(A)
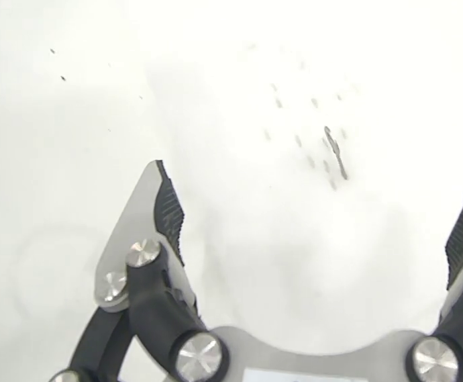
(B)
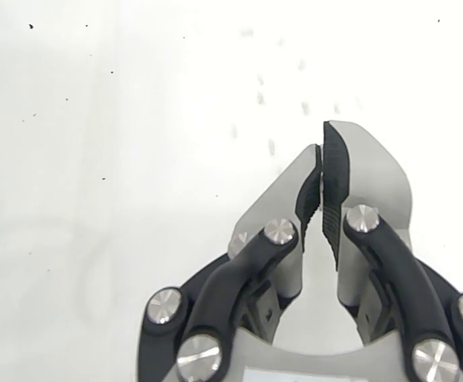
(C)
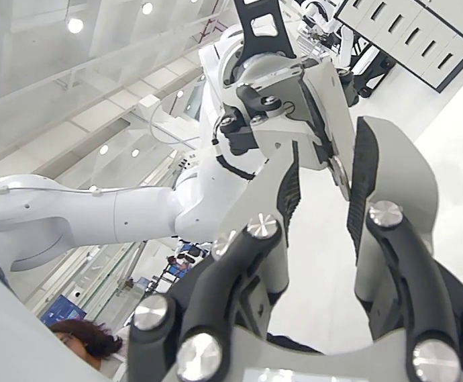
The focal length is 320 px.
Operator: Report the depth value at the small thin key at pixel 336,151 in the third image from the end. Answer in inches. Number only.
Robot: 8.0
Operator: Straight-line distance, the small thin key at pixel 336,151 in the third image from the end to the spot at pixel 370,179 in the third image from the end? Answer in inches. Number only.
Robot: 1.1
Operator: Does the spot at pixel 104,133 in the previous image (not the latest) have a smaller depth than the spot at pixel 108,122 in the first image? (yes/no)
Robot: yes
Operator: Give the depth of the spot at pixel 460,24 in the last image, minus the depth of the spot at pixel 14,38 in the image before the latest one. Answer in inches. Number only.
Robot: 58.7
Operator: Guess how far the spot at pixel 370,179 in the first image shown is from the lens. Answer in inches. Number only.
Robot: 7.7
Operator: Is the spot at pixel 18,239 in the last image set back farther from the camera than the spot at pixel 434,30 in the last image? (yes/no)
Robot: no
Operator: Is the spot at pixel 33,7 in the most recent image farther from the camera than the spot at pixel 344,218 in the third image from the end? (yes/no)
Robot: yes
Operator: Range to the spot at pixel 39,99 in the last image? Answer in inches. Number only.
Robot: 180.7
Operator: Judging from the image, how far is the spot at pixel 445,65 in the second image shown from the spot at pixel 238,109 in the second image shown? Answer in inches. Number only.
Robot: 6.0
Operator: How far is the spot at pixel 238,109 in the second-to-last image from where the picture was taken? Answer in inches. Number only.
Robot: 8.0
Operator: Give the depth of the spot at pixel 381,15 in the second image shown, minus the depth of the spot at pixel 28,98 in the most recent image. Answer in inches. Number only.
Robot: -166.9
